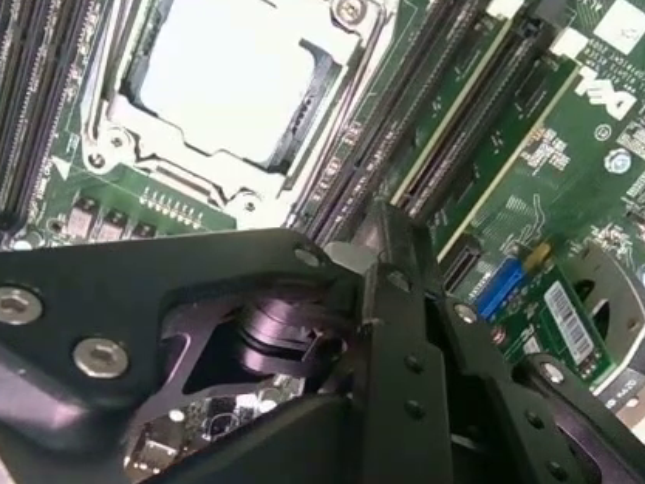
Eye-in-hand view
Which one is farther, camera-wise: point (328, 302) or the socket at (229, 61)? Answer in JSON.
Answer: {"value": "socket at (229, 61)"}
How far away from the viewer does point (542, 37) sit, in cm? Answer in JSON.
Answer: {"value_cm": 16.7}
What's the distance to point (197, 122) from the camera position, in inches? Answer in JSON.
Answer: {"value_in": 7.6}
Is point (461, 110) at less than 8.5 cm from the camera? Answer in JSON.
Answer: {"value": false}
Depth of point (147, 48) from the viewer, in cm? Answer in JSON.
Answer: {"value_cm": 18.3}
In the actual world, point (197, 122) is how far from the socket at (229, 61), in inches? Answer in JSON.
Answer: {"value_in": 0.9}
